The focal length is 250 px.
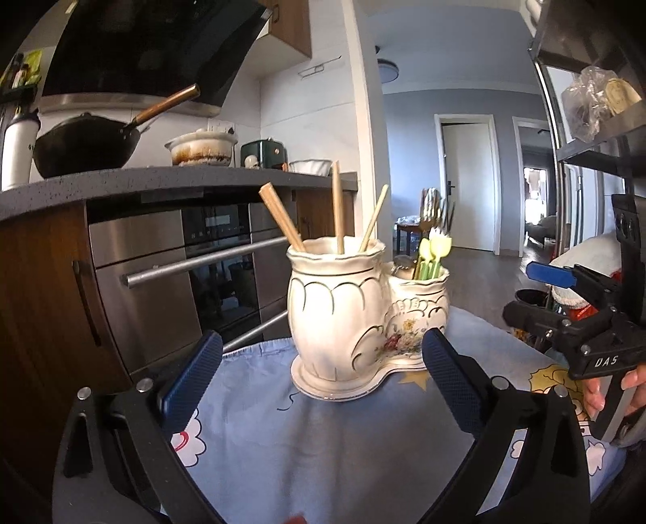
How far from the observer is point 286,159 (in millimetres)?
1226

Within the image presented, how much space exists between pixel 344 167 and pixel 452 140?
9.956ft

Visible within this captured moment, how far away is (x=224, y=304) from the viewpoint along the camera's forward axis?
554 millimetres

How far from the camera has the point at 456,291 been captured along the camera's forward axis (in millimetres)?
1813

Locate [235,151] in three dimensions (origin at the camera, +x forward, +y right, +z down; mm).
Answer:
(1145, -438, -587)

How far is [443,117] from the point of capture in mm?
2837

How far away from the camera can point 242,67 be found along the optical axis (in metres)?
1.031

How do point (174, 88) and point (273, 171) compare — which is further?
point (174, 88)

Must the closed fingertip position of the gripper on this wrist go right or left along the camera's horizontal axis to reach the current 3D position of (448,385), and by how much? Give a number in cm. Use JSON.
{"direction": "right", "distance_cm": 5.1}

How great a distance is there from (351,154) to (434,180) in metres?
2.677

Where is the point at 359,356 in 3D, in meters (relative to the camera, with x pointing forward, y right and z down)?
(0.197, 0.033, 0.078)

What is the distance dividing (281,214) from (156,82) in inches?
41.03

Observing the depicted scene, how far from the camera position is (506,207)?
2694mm

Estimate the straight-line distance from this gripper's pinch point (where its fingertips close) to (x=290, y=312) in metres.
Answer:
0.085

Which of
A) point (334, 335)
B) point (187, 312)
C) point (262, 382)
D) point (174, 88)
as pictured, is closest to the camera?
point (334, 335)

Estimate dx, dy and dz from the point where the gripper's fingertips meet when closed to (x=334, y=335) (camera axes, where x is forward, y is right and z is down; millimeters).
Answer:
(58, 11, 21)

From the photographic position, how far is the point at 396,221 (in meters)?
3.404

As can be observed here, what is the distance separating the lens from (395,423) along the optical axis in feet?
0.601

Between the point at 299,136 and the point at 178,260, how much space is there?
1007mm

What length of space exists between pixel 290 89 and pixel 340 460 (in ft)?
4.927

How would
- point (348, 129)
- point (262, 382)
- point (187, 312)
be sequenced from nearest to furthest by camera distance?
point (262, 382) < point (187, 312) < point (348, 129)

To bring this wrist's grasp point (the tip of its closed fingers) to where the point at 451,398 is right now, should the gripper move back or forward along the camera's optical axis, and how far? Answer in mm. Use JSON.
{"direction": "back", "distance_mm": 53}

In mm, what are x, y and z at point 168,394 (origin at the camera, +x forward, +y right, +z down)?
(63, -50, 43)

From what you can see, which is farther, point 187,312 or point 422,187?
point 422,187

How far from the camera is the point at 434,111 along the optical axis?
2.873 metres

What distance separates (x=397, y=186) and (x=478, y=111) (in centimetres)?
178.1

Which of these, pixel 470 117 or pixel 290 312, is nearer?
pixel 290 312
